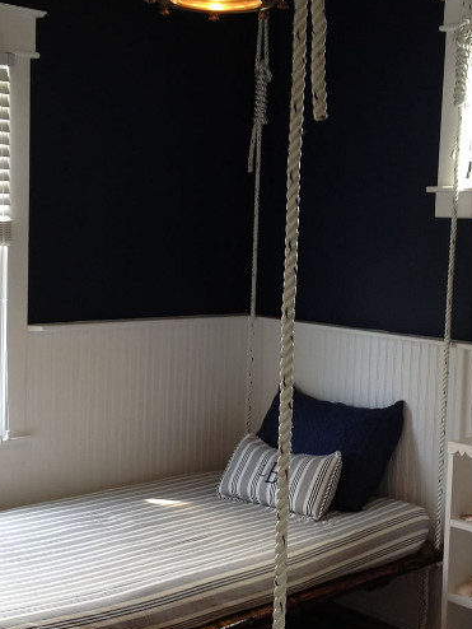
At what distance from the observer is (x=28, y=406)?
13.6 feet

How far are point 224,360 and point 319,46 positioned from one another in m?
3.72

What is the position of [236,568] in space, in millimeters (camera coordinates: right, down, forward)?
(0, 864, 3450)

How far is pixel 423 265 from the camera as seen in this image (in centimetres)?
433

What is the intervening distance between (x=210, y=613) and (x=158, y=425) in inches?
56.3

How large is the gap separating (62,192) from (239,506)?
4.95 feet

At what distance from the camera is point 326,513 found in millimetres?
4076

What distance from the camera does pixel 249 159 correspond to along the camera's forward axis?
4825mm

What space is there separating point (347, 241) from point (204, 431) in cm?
114

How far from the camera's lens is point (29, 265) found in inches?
164

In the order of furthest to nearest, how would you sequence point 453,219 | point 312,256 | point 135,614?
point 312,256
point 453,219
point 135,614

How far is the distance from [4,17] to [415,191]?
6.05 feet

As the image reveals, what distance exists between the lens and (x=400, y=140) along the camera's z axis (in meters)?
4.39

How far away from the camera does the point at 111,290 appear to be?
4.48 m

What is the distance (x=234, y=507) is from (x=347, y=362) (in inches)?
34.4

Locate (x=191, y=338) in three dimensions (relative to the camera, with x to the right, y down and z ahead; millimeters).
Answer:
(-210, 111, 4765)

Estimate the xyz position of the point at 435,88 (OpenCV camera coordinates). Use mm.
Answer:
(842, -952, 4257)

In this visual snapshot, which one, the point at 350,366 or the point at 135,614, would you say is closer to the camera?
the point at 135,614

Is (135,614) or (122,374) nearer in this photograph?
(135,614)

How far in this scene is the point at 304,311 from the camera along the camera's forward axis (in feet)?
15.9

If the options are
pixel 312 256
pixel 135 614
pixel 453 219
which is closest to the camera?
pixel 135 614

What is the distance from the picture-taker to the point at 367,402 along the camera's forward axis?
452 centimetres
